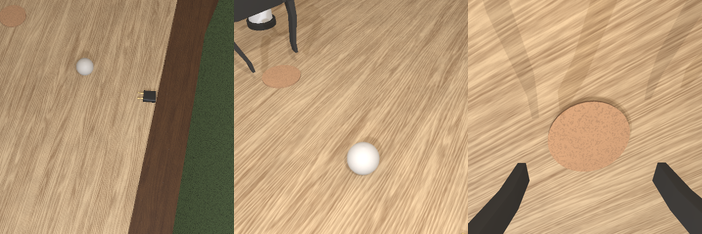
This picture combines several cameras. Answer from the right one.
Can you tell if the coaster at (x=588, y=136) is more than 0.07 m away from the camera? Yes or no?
yes
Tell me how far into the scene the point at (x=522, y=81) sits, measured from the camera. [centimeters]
about 11.8 cm
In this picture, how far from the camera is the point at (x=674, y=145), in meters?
about 0.186 m
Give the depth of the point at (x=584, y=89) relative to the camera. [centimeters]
about 13.2 cm
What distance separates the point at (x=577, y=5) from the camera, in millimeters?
about 103 mm
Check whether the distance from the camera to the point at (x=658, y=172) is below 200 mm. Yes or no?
yes
